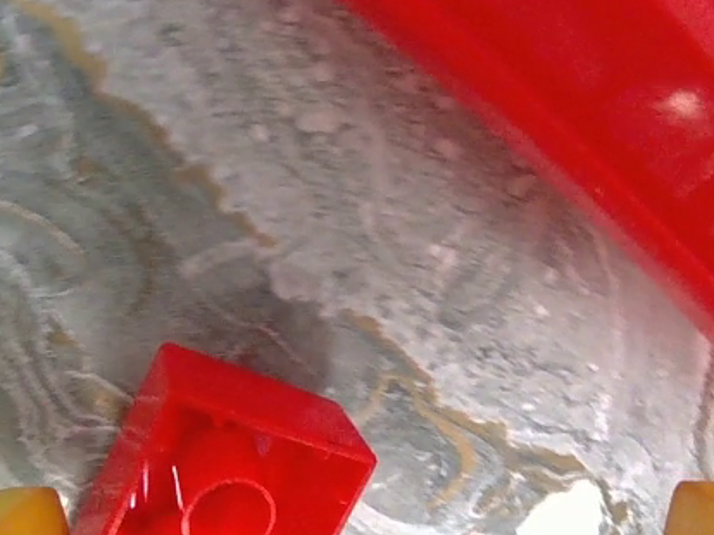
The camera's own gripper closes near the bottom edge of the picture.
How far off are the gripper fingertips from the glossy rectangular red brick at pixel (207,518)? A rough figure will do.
About 2 centimeters

